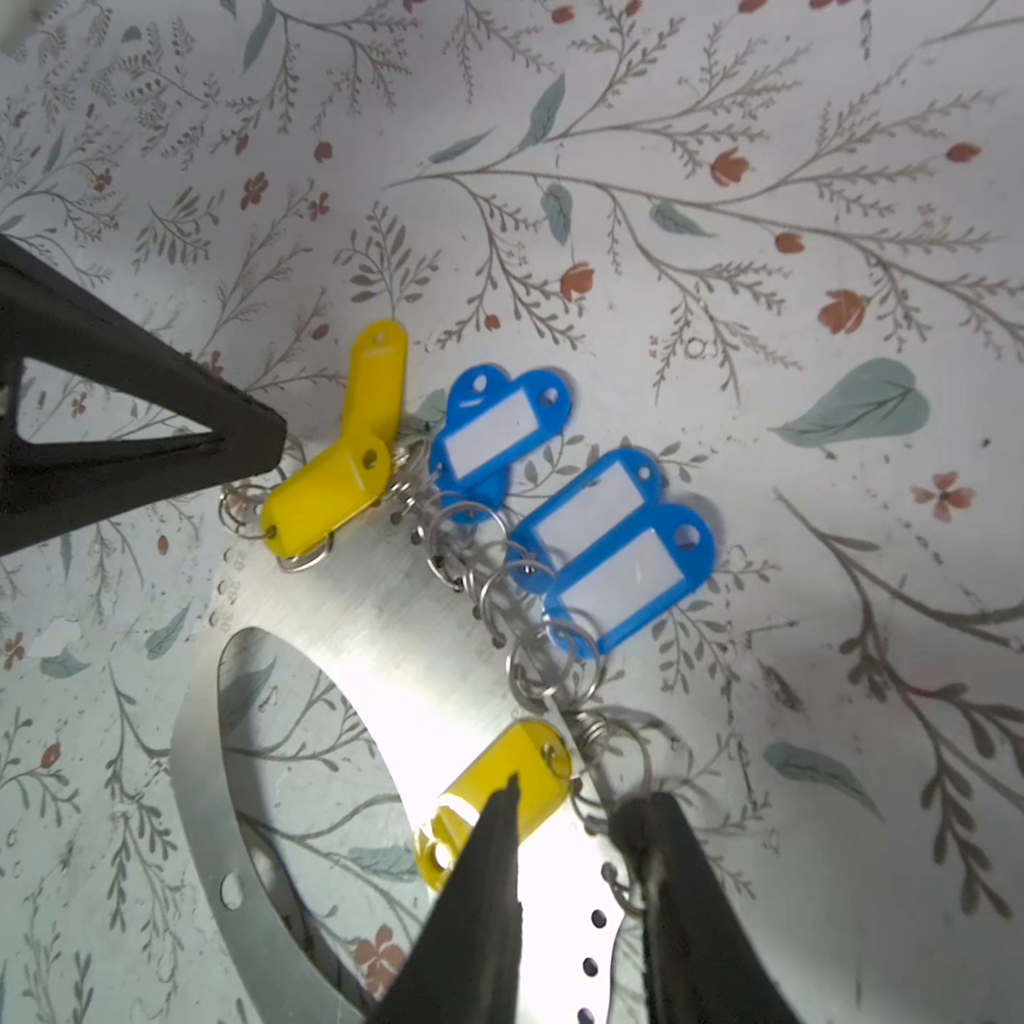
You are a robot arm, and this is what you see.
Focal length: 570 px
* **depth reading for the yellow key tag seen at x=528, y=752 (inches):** 5.6
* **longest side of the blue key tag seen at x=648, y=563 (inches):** 1.7
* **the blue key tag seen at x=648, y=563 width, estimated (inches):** 1.0
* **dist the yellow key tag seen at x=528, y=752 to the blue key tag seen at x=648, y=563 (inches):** 2.1
